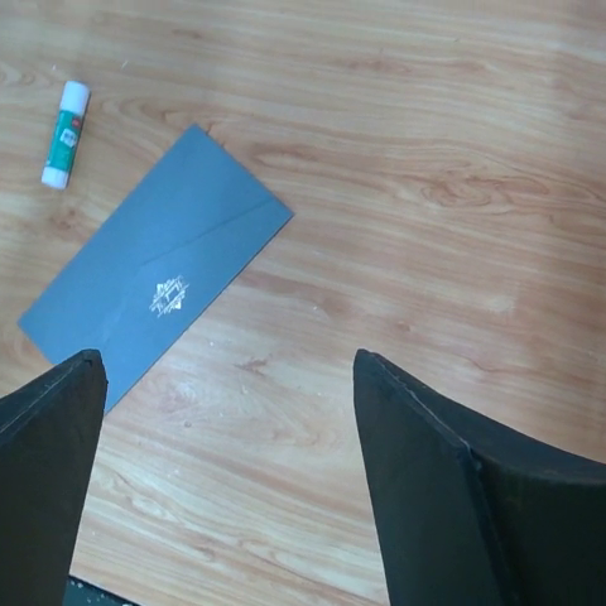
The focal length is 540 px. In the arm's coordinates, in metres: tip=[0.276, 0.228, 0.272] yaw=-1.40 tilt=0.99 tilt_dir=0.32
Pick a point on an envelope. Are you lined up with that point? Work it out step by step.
Envelope: at (176, 243)
Where the gripper would land if it went straight down: (303, 355)
Gap right in the picture: about -0.097 m
Gap up in the picture: about 0.088 m
Picture right, in the arm's axes = (cos(yaw), sin(yaw)) = (cos(-1.40), sin(-1.40)) = (0.170, -0.985)
Picture up, in the arm's axes = (-sin(yaw), cos(yaw)) = (0.985, 0.170)
Move = gap right * picture right + gap up * picture up = -0.097 * (0.170, -0.985) + 0.088 * (0.985, 0.170) = (0.070, 0.111) m
Goal = tip + move = (0.276, 0.228) + (0.070, 0.111) = (0.346, 0.339) m
Length of the move = sqrt(0.070^2 + 0.111^2) = 0.131 m
Lined up (within 0.02 m)? 0.131 >= 0.02, so no
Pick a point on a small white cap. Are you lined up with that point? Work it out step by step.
Small white cap: at (75, 91)
Where the gripper would land if it went straight down: (303, 355)
Gap right in the picture: about -0.175 m
Gap up in the picture: about 0.213 m
Picture right, in the arm's axes = (cos(yaw), sin(yaw)) = (cos(-1.40), sin(-1.40)) = (0.170, -0.985)
Picture up, in the arm's axes = (-sin(yaw), cos(yaw)) = (0.985, 0.170)
Move = gap right * picture right + gap up * picture up = -0.175 * (0.170, -0.985) + 0.213 * (0.985, 0.170) = (0.180, 0.209) m
Goal = tip + move = (0.276, 0.228) + (0.180, 0.209) = (0.456, 0.437) m
Length of the move = sqrt(0.180^2 + 0.209^2) = 0.276 m
Lined up (within 0.02 m)? 0.276 >= 0.02, so no
